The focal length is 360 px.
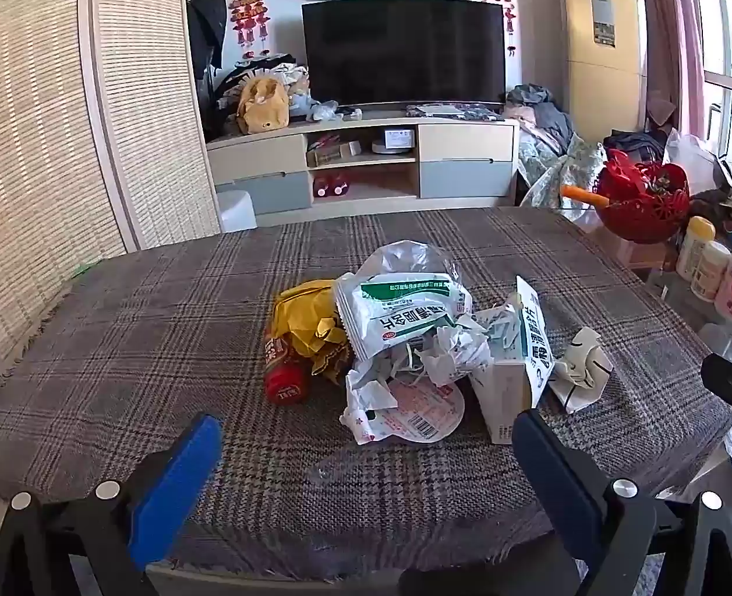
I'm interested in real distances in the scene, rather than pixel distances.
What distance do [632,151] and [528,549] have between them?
176.7cm

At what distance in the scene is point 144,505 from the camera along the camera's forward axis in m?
0.06

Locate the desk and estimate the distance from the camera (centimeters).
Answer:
(134, 357), 35.8 centimeters

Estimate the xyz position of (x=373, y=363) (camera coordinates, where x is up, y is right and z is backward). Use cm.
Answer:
(-5.2, 0.6, -28.3)

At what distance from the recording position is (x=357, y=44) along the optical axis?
4.993 feet

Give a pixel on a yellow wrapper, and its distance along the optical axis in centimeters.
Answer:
(309,316), 27.5 centimeters

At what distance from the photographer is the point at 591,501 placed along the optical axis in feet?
0.19

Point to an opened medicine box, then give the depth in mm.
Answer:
[514, 362], 221 mm

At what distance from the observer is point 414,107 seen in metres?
1.58

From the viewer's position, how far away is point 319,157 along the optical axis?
155.1 centimetres

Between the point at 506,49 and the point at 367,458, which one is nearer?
the point at 367,458

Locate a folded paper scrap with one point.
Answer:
(583, 365)

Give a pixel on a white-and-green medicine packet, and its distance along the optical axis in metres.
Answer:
(398,310), 0.280 metres

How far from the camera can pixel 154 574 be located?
0.42 meters

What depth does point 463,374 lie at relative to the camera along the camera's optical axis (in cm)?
24.8

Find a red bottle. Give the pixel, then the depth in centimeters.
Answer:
[286, 383], 28.4 centimeters

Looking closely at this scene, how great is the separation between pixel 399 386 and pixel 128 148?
33.67 inches

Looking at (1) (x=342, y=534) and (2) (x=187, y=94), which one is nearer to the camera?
(1) (x=342, y=534)

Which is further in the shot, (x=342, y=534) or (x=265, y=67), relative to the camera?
(x=265, y=67)

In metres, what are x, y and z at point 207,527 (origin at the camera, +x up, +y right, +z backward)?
(-0.164, -0.115, -0.202)

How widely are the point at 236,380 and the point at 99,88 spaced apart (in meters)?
0.76

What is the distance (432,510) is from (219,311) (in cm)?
33.8

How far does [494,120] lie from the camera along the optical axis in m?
1.42
